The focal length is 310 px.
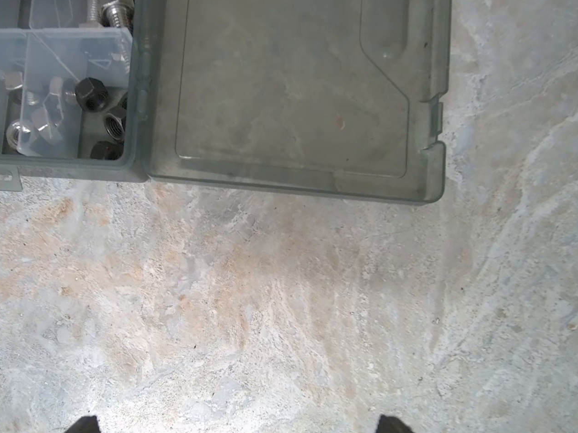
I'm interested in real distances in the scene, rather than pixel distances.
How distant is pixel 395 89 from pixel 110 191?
0.227 metres

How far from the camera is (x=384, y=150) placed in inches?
9.68

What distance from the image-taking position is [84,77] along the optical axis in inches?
8.82

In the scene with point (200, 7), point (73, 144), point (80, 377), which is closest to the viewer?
point (80, 377)

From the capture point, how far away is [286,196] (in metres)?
0.236

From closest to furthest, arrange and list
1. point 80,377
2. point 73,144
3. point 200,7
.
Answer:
point 80,377 → point 73,144 → point 200,7

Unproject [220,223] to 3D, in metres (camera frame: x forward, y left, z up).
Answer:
(0.229, 0.053, -0.006)

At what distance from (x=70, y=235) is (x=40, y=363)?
0.318ft

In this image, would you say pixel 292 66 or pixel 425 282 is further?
pixel 292 66

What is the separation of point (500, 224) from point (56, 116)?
321 mm

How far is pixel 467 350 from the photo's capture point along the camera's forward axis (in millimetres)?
226

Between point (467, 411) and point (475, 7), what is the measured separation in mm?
268

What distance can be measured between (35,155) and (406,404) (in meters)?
0.297

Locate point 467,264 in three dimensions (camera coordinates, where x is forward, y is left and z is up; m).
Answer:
(0.237, -0.121, -0.033)

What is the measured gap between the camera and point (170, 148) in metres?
0.235

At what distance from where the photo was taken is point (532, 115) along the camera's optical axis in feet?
0.849

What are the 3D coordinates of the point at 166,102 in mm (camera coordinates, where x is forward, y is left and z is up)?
(241, 98, 83)

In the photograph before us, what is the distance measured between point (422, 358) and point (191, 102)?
0.244 m

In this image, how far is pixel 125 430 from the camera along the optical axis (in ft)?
0.643

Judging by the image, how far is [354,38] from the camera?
0.259 meters

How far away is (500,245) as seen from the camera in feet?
0.789

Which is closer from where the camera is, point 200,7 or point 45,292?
point 45,292

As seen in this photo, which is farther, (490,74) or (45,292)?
(490,74)
